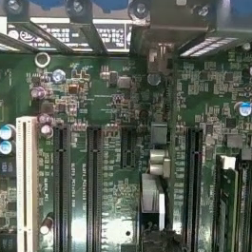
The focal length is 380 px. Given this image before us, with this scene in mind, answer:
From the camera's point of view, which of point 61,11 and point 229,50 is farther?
point 229,50

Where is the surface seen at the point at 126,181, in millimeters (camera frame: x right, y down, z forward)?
(0, 35, 236)

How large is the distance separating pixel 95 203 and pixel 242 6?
16.1 centimetres

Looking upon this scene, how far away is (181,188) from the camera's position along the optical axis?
235 mm

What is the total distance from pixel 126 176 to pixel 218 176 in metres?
0.057

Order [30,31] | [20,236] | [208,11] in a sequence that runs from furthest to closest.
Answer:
[20,236] > [30,31] > [208,11]

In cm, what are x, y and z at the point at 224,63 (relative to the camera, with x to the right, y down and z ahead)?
(6.1, -3.9, 23.0)

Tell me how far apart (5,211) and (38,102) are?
0.236 ft

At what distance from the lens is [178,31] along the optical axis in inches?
4.93

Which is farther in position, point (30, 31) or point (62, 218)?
point (62, 218)

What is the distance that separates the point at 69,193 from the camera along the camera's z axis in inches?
9.32

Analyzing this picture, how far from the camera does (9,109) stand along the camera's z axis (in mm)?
232

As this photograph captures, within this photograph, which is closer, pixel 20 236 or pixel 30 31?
pixel 30 31

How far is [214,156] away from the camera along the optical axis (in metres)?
0.235

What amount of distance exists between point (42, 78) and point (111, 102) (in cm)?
4.5

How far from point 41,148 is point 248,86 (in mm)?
135

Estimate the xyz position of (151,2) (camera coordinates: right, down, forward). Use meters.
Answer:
(0.008, -0.040, 0.120)

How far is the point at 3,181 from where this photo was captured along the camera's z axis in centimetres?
23.6

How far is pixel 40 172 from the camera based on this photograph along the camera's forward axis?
23.5cm

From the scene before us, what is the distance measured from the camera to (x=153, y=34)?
13.2cm

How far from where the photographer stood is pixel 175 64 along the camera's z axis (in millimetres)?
227

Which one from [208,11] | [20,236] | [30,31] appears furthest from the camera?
[20,236]
